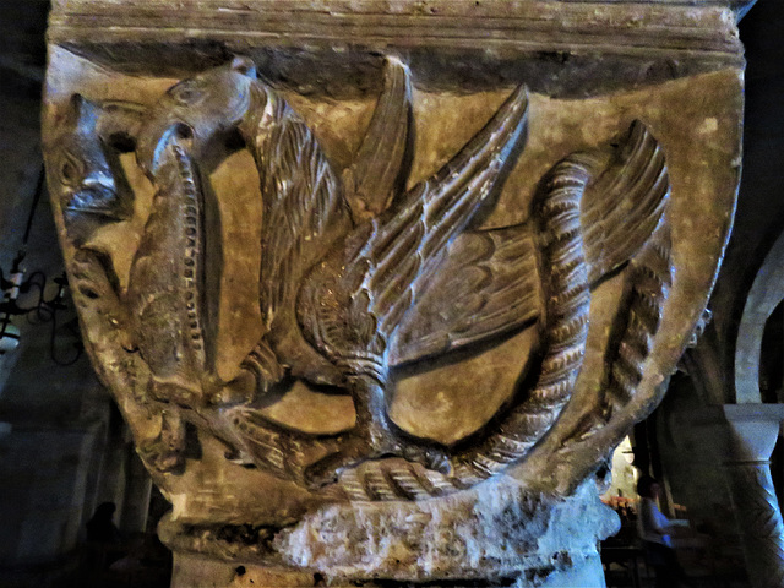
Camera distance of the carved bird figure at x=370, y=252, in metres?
0.520 metres from the camera.
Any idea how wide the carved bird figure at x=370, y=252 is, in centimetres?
Somewhere near 44.0 centimetres.
